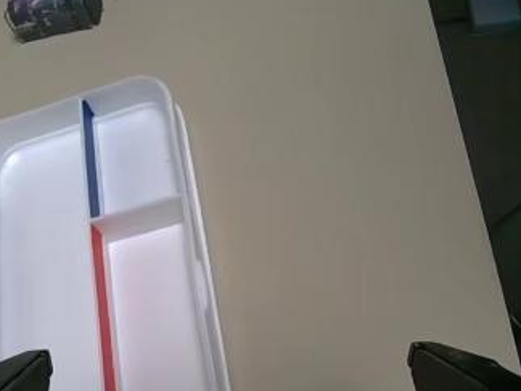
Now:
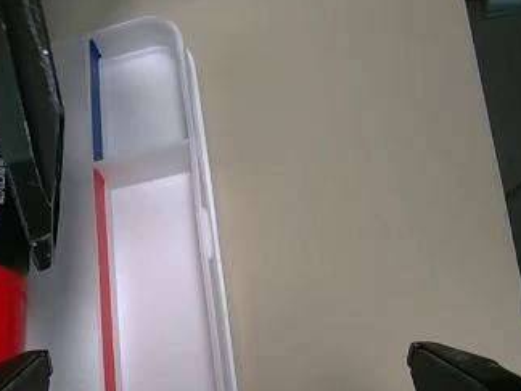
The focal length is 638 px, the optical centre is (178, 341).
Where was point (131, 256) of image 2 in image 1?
[130, 308]
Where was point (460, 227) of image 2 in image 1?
[446, 267]
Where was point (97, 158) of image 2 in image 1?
[94, 214]
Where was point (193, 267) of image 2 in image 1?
[190, 317]
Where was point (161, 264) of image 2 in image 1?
[159, 315]
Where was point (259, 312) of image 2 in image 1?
[256, 358]
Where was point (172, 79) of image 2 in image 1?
[162, 134]
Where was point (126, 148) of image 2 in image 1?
[121, 204]
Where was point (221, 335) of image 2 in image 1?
[219, 382]
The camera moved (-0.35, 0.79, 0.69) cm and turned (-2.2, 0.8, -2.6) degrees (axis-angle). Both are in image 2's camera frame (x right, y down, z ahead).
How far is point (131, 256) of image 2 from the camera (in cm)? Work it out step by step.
In image 1: (130, 308)
Lens distortion: small
Without the rotation = (130, 308) rotated by (2.2, -0.8, 2.6) degrees = (123, 281)
Parallax in y = 281 - 256 = 25 px
Pixels from centre = 281 - 341 = -60 px
Depth = (focal length × move down - pixels from centre × move ahead) / parallax = (638 × 0.79 - (-60) × 0.69) / 25 = (504.02 - (-41.4)) / 25 = 545.42 / 25 = 21.8 cm
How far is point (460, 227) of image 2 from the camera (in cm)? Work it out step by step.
In image 1: (446, 267)
Lens distortion: small
Without the rotation = (446, 267) rotated by (2.2, -0.8, 2.6) degrees = (440, 255)
Parallax in y = 255 - 227 = 28 px
Pixels from centre = 255 - 341 = -86 px
Depth = (focal length × move down - pixels from centre × move ahead) / parallax = (638 × 0.79 - (-86) × 0.69) / 28 = (504.02 - (-59.34)) / 28 = 563.36 / 28 = 20.1 cm
